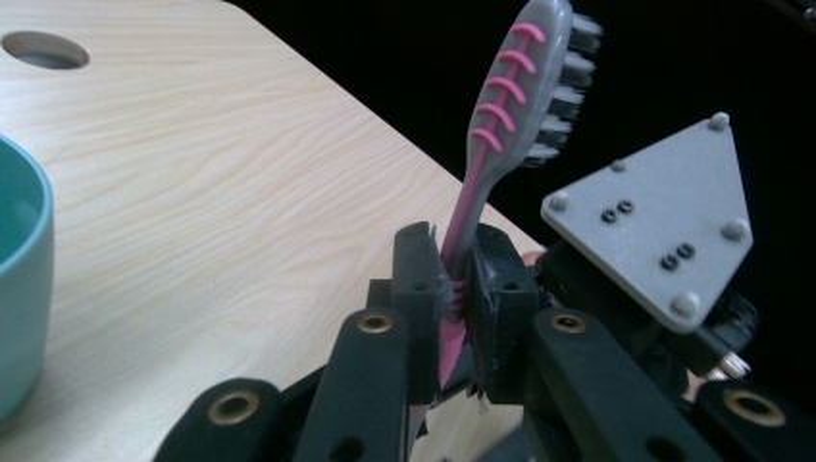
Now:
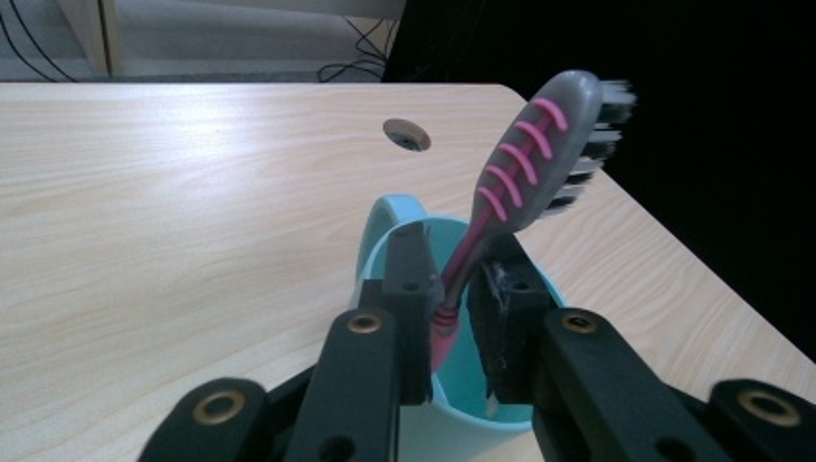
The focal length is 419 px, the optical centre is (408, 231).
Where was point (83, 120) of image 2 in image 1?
out of view
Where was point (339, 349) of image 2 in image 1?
on the gripper
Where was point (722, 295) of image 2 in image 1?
[450, 188]
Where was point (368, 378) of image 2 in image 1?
on the gripper
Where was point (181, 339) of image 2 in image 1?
out of view
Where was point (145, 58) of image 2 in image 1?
out of view
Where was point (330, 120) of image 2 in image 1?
out of view
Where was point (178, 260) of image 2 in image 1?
out of view
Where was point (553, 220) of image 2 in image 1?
[261, 136]
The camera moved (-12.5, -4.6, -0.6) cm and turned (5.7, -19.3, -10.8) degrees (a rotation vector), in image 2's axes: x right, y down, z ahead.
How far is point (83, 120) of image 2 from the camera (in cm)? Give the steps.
Same point in image 1: out of view, so can't triangulate
Depth by eye ≈ 27.0 cm
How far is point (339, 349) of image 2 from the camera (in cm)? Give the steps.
Same point in image 1: it moves with the camera, so can't triangulate
Depth by eye ≈ 6.5 cm
